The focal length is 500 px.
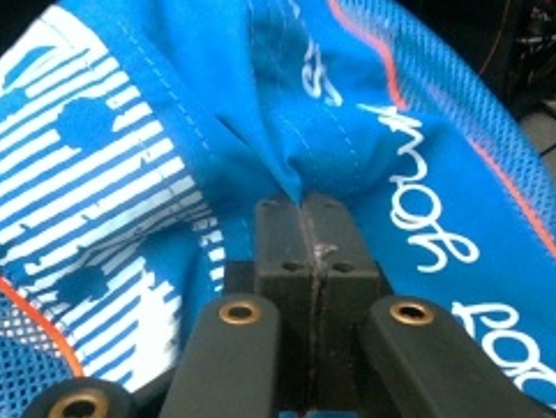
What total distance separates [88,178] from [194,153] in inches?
1.14

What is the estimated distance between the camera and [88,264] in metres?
0.11

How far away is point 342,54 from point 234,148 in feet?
0.20

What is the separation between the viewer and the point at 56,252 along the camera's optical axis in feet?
0.40

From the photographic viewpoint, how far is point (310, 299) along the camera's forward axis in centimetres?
8.2

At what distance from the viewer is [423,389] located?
59 mm

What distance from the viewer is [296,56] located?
15.1 cm

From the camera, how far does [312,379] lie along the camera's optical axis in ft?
0.28

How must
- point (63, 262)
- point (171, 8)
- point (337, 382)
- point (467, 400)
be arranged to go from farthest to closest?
1. point (171, 8)
2. point (63, 262)
3. point (337, 382)
4. point (467, 400)

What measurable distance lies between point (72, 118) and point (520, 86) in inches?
72.73

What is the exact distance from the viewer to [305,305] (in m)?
0.08

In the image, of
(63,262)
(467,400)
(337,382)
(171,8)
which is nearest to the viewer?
(467,400)

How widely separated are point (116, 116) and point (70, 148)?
1.5 centimetres

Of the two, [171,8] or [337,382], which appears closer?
[337,382]

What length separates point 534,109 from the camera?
185.8 cm

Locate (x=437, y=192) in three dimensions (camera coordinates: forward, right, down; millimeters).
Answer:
(142, 44, -4)

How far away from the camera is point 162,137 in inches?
5.01

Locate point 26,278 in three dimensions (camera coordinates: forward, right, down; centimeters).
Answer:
(11.6, -6.0, 1.7)

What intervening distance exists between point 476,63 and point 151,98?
147.4 centimetres

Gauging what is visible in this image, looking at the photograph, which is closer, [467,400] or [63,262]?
[467,400]

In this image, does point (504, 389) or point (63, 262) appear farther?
point (63, 262)

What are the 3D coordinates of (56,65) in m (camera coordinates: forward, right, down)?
(0.134, -0.061, -0.039)

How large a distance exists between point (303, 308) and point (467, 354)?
0.03m
